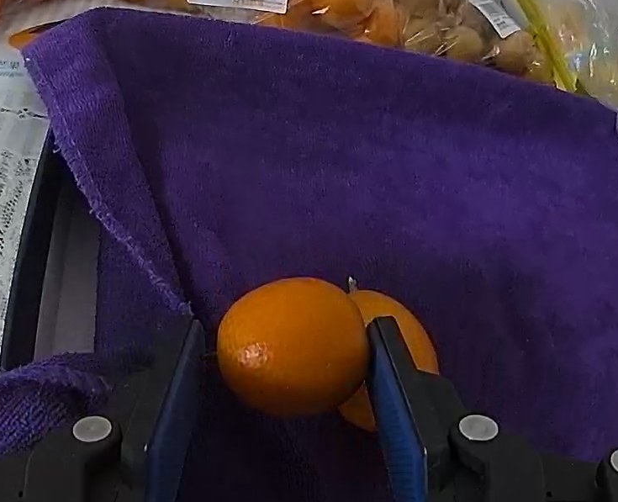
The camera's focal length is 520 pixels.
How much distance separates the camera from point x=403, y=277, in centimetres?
18.4 cm
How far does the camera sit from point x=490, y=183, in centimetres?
23.2 cm
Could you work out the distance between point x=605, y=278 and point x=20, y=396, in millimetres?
238 mm
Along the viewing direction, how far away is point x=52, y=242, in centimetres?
12.9 cm
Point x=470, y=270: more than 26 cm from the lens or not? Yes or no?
no
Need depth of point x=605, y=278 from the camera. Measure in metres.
0.219 m
